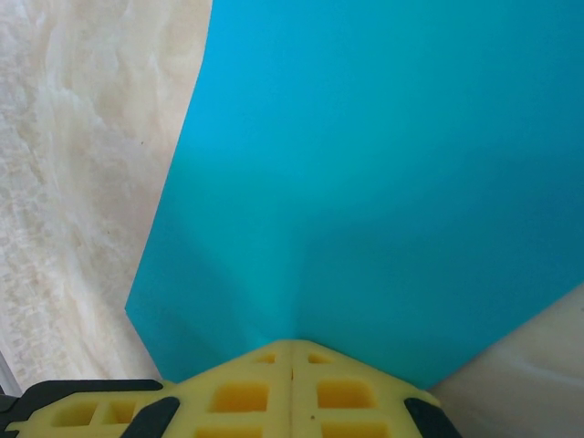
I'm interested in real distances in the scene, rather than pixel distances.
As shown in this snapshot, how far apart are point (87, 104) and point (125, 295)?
0.275ft

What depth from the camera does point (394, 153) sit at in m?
0.067

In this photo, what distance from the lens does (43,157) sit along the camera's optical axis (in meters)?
0.201

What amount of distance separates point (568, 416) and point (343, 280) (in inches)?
1.73

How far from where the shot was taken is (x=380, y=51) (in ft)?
0.216

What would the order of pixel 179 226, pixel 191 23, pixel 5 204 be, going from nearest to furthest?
pixel 191 23 < pixel 179 226 < pixel 5 204

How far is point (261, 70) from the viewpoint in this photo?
85 millimetres

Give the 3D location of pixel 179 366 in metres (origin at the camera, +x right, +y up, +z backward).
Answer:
(-0.044, -0.055, -0.138)

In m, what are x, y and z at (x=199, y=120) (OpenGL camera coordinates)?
(-0.027, 0.029, -0.103)

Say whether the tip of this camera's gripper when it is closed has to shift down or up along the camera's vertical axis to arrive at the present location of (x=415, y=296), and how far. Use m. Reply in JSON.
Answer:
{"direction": "up", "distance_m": 0.021}

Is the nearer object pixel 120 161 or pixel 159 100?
pixel 159 100

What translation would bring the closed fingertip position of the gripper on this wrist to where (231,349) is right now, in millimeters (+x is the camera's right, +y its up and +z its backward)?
(-20, -5, -20)

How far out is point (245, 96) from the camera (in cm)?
9.0

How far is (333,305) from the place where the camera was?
0.083 meters

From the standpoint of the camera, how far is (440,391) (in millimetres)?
70

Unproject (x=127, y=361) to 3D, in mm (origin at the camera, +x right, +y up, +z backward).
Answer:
(-80, -67, -173)

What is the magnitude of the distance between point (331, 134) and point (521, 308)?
0.047m

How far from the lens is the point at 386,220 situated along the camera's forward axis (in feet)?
0.233

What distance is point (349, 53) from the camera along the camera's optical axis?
70mm

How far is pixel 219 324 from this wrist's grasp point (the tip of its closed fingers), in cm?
3.3

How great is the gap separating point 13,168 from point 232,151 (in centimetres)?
23.4

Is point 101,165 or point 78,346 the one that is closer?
point 101,165

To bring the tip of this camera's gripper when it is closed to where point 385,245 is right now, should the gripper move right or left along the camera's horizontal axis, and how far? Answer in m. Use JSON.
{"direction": "right", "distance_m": 0.018}

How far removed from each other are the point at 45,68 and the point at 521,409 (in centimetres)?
22.5

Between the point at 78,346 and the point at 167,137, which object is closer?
the point at 167,137

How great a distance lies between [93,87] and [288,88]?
0.105 m

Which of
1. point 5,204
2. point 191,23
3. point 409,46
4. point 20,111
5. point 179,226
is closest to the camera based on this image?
point 409,46
